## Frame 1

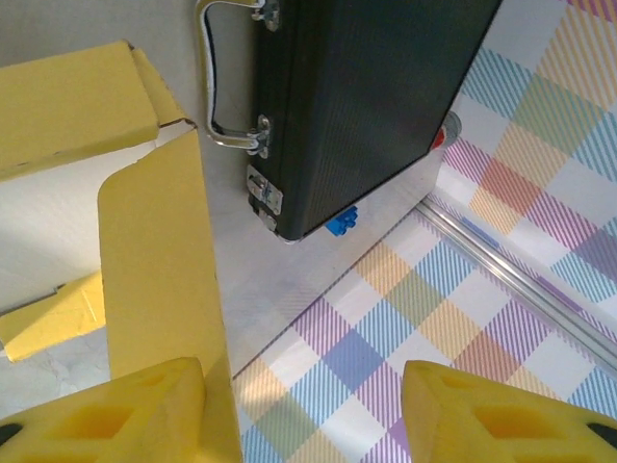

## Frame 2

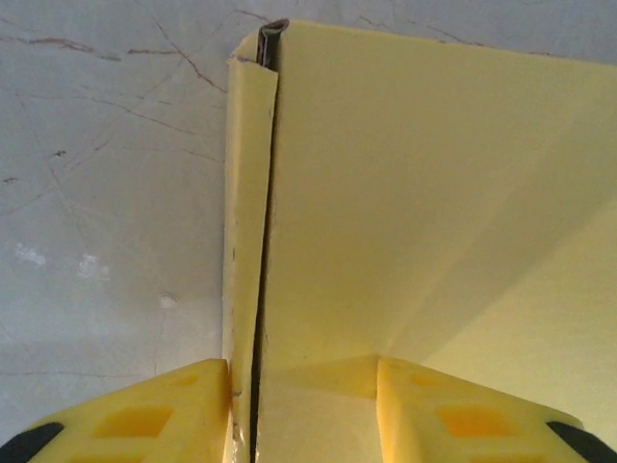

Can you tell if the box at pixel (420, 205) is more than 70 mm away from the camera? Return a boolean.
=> True
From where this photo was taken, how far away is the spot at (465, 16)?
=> About 99 mm
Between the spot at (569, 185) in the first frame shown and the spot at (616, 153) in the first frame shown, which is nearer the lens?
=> The spot at (616, 153) in the first frame shown
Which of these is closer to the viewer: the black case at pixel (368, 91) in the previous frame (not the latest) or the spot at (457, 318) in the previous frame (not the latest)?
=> The black case at pixel (368, 91) in the previous frame (not the latest)
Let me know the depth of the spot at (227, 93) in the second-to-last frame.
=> About 267 mm
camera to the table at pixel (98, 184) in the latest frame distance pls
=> About 90 mm
